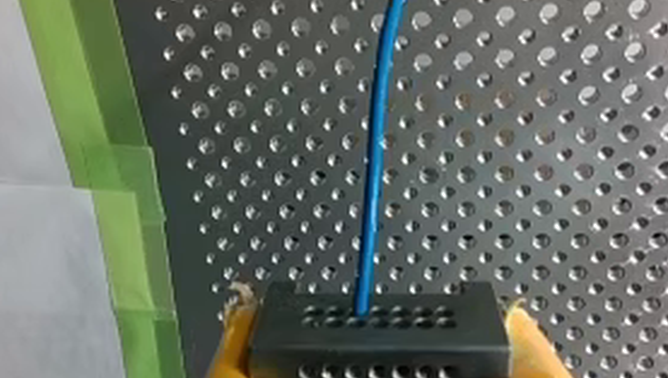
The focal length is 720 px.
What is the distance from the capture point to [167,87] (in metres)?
0.391

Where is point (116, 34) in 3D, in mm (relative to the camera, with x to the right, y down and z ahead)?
(-111, -79, 384)

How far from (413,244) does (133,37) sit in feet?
0.602

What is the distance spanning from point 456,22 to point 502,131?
2.37 inches

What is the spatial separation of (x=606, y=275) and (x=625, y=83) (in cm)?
10.8

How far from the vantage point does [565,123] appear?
0.363 meters

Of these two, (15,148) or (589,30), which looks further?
(15,148)

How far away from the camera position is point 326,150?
0.390 metres

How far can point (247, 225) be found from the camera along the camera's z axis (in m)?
0.416

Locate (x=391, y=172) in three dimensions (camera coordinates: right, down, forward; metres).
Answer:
(0.031, -0.009, 0.392)

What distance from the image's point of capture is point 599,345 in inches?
16.15

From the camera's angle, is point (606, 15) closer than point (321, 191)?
Yes

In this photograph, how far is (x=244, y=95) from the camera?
1.265 feet

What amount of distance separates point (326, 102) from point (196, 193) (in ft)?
0.311

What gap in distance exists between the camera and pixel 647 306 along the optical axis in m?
0.396

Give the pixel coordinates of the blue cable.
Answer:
[377, 167]

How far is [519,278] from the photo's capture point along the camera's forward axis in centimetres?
40.1

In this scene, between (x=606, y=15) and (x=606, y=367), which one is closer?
(x=606, y=15)
